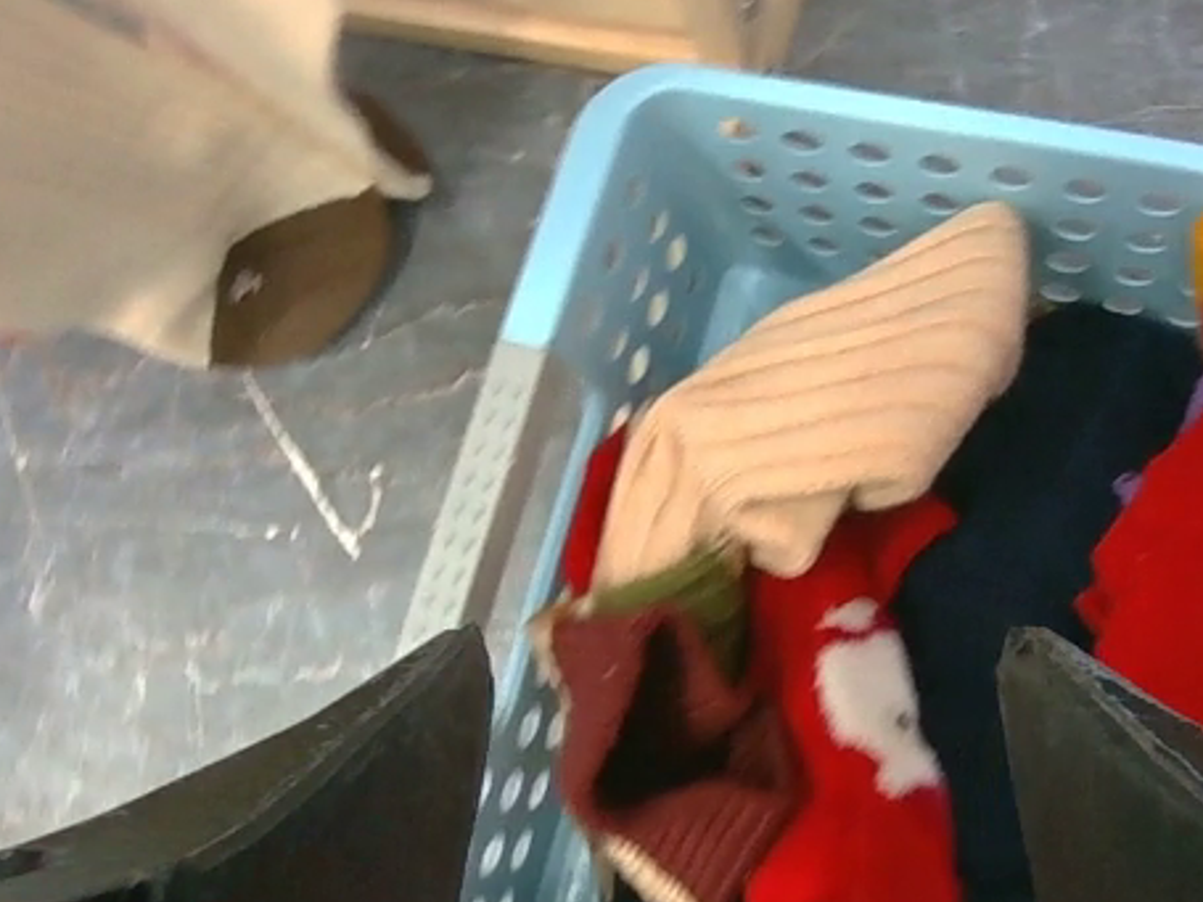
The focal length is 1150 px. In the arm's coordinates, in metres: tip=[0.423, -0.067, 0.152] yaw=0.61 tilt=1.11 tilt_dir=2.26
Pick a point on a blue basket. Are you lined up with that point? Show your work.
Blue basket: at (749, 181)
Where the gripper would land if it went straight down: (803, 688)
Gap right in the picture: about -0.015 m
Gap up in the picture: about 0.119 m
Picture right, in the arm's axes = (cos(yaw), sin(yaw)) = (cos(0.61), sin(0.61)) = (0.820, 0.573)
Picture up, in the arm's axes = (-sin(yaw), cos(yaw)) = (-0.573, 0.820)
Move = gap right * picture right + gap up * picture up = -0.015 * (0.820, 0.573) + 0.119 * (-0.573, 0.820) = (-0.080, 0.089) m
Goal = tip + move = (0.423, -0.067) + (-0.080, 0.089) = (0.343, 0.022) m
Distance to move = sqrt((-0.080)^2 + 0.089^2) = 0.120 m
Lined up (within 0.02 m)? 0.120 >= 0.02, so no
